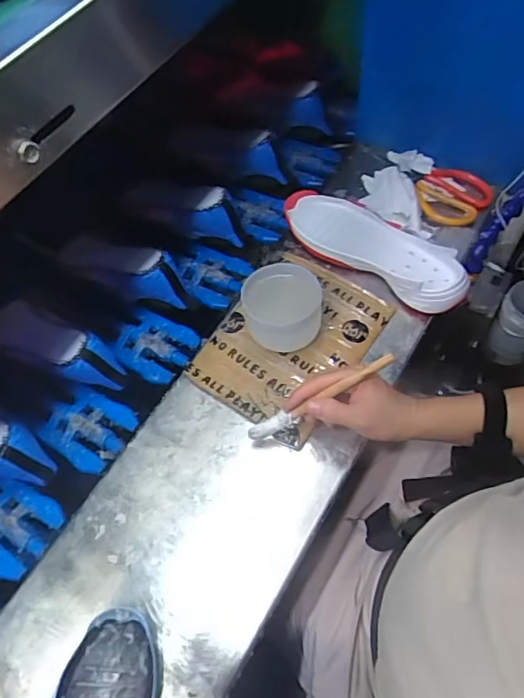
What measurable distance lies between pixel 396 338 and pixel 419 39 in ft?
1.77

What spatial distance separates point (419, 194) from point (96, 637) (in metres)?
0.69

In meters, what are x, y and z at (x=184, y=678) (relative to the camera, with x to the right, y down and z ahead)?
(-0.074, 0.313, 0.475)

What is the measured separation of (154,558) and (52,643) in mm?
123

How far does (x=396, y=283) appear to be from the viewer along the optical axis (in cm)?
64.9

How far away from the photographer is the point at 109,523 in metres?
0.55

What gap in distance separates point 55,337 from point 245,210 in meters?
0.38

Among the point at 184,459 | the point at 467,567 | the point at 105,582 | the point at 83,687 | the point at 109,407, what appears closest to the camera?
the point at 467,567

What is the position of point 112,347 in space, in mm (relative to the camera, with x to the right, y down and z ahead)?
(-216, -2, 725)

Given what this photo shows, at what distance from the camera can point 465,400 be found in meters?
0.52

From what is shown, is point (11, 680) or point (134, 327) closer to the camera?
point (11, 680)

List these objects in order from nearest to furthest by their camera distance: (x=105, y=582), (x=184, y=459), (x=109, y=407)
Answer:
(x=105, y=582) < (x=184, y=459) < (x=109, y=407)

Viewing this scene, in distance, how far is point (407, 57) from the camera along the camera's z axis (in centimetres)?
85.1

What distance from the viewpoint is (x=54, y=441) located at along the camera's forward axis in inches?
25.66

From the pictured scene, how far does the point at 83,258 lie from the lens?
74.2cm

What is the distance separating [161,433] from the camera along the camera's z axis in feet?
1.98

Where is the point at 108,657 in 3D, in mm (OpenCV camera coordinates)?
(-147, 296, 481)

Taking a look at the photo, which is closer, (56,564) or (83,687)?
(83,687)

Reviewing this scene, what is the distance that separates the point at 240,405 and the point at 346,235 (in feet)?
0.96

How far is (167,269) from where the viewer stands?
67.9cm

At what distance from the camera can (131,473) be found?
582 millimetres

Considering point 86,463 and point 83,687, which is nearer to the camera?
point 83,687

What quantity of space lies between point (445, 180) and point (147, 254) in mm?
463
